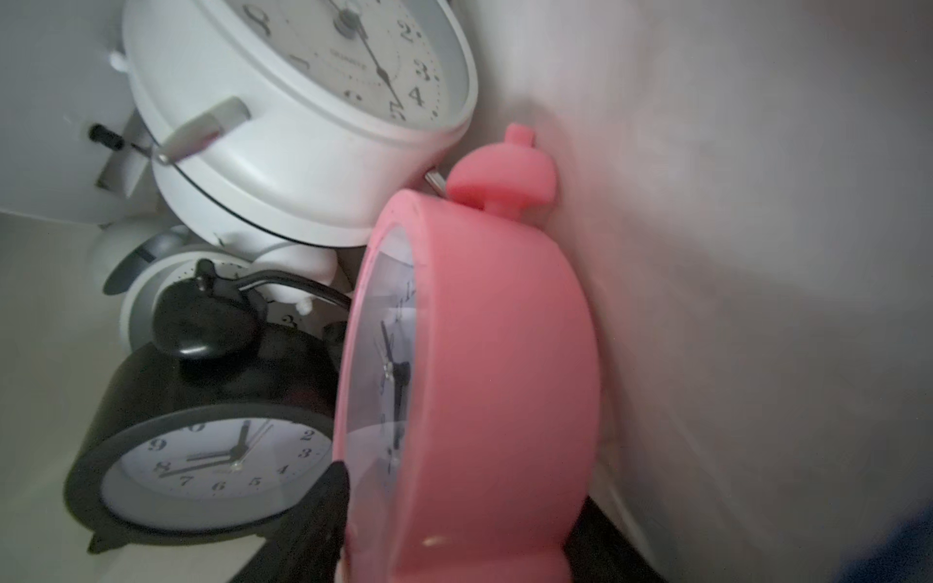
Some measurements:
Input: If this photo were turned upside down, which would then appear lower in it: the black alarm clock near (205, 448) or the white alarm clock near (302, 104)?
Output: the white alarm clock
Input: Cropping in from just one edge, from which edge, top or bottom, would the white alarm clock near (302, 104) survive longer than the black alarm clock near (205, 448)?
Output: bottom
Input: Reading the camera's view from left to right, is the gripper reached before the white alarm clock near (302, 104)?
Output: no
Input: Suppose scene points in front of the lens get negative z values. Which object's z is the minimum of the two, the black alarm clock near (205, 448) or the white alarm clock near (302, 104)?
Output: the black alarm clock
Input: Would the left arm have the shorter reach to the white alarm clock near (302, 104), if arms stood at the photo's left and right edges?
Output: yes
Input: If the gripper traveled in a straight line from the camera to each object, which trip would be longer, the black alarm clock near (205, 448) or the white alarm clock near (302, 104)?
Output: the black alarm clock
